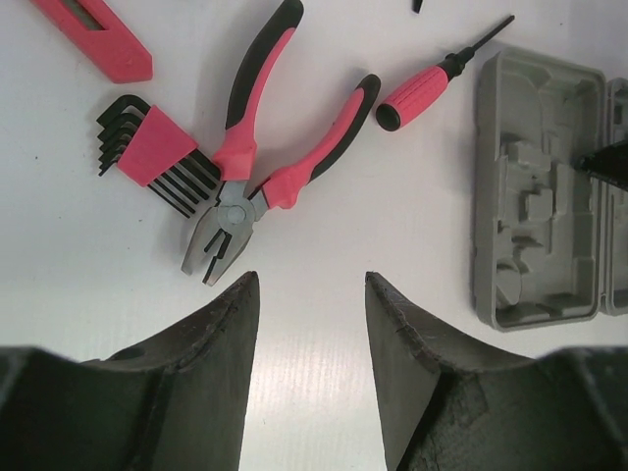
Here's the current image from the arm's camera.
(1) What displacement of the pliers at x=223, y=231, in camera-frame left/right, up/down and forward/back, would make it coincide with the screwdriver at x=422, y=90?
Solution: right by 114 millimetres, up by 89 millimetres, forward by 46 millimetres
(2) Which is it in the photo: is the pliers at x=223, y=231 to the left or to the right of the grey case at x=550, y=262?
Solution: left
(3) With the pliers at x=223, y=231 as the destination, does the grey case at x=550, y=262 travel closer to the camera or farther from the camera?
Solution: closer
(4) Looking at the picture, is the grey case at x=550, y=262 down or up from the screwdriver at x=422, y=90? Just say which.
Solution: down
